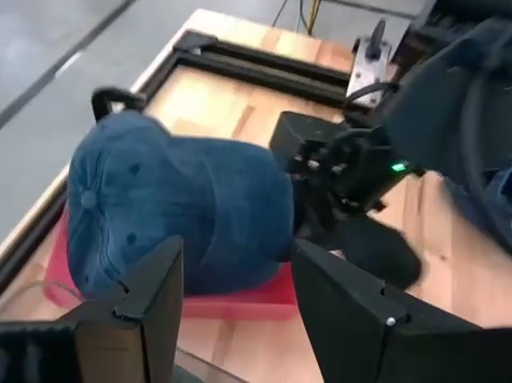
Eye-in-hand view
* **vertical error from the gripper axis to the pink bin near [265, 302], wrist view (m; positive means up):** -0.172
* **lateral gap from the gripper to the pink bin (m; positive means right):** 0.046
* **tool tip to the pink bin along axis (m):** 0.199
